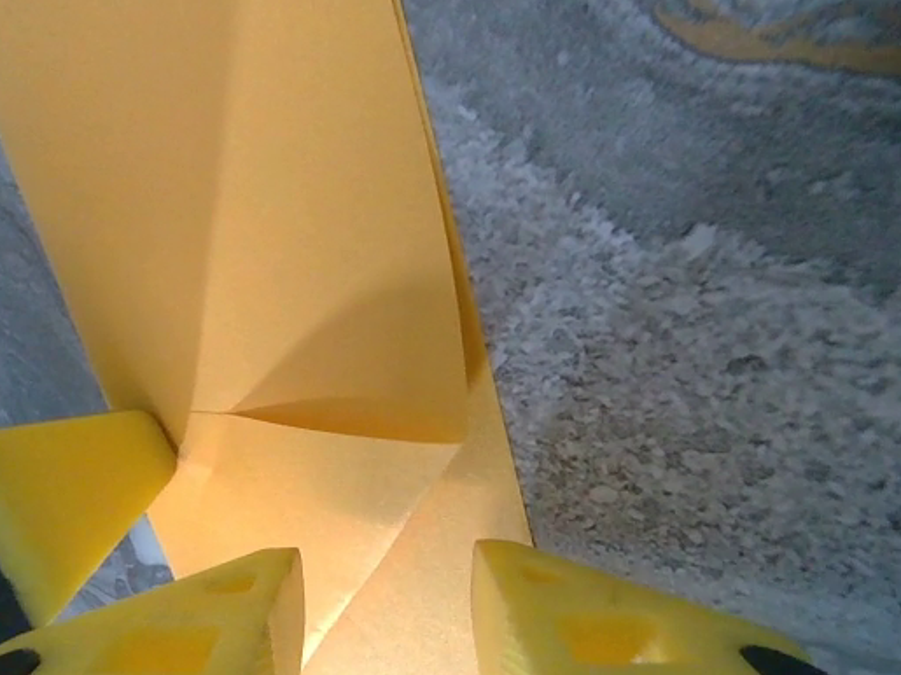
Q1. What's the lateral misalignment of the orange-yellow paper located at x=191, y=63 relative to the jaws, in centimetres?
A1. Left by 2.8 centimetres.

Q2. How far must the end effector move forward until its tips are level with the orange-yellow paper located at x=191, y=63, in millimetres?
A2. 34 millimetres.

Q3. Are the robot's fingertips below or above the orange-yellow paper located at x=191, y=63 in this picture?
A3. Below.

